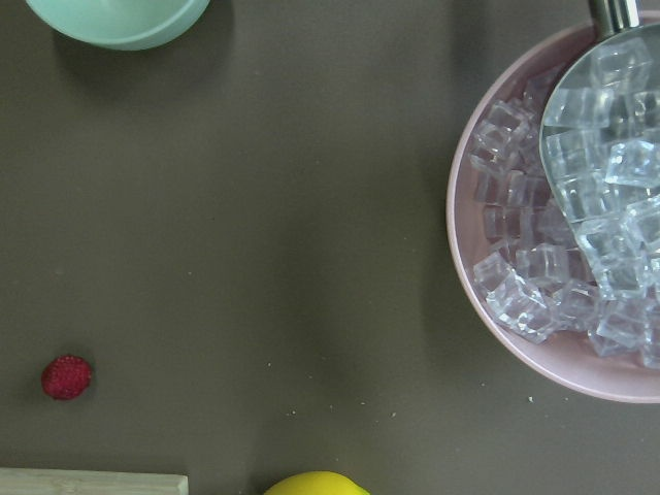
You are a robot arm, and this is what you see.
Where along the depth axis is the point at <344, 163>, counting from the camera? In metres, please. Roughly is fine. 0.35 m.
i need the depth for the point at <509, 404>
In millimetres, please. 345 mm.
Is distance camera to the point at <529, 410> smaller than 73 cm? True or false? True.
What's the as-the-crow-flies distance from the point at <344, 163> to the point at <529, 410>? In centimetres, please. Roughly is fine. 22 cm.
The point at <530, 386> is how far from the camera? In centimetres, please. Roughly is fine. 34 cm.
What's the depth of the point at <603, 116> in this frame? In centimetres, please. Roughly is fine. 25 cm.
